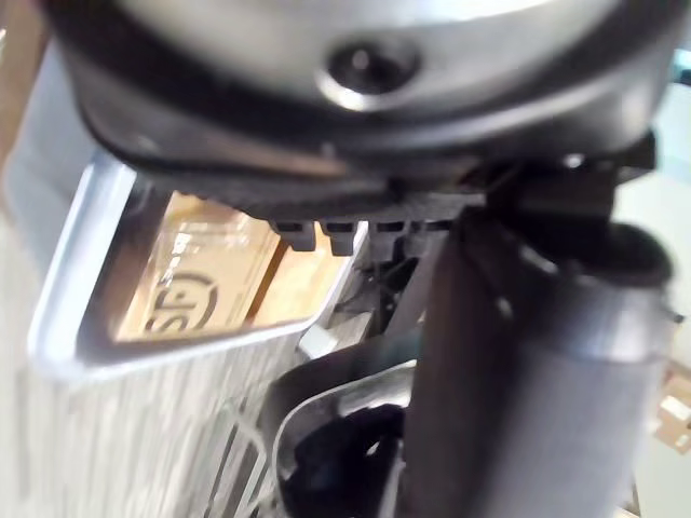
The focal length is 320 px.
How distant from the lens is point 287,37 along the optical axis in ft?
0.138

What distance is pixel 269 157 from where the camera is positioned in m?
0.052

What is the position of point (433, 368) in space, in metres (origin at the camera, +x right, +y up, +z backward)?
(0.014, -0.018, -0.063)

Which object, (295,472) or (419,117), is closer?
(419,117)

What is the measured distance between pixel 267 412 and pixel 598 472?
0.128m

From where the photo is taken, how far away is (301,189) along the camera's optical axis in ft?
0.201

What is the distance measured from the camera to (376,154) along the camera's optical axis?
0.051 m

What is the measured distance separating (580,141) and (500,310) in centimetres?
2.8

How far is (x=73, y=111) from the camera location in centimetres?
18.8

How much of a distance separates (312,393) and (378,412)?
3.3cm

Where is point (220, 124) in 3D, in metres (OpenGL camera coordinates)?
(-0.021, 0.023, -0.049)

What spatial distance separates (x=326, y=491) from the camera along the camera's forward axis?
0.455ft

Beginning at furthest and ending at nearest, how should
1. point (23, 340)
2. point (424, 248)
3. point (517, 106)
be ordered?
point (23, 340) > point (424, 248) > point (517, 106)

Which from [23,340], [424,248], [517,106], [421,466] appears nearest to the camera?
[517,106]

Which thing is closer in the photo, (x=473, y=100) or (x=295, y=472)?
(x=473, y=100)

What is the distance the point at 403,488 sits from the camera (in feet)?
0.256

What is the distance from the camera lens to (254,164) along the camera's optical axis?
0.177ft

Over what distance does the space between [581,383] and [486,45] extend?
0.152ft

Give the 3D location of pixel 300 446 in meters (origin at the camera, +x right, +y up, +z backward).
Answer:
(-0.026, -0.073, -0.140)

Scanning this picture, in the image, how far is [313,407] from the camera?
14.2 centimetres

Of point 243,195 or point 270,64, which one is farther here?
point 243,195

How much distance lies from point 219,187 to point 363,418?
0.122m

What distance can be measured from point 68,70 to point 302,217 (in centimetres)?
5.1
